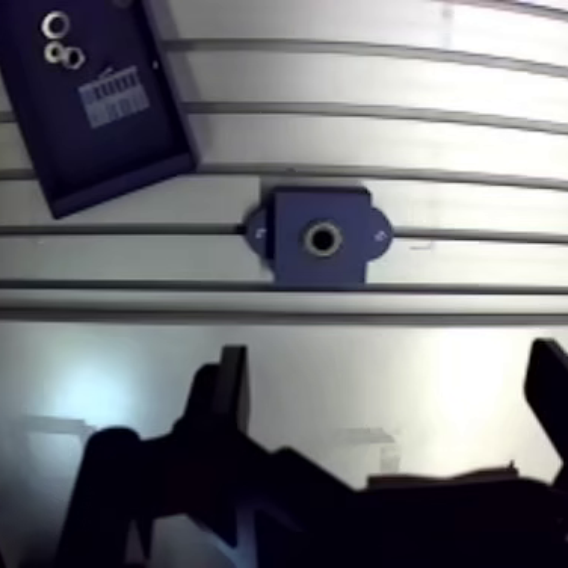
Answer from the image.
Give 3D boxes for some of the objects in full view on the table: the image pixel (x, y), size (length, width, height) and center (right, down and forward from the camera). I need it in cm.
1. blue mounting block: [313, 237], [11.6, 8.1, 2.4], [2.9, -3.8, 46.3] cm

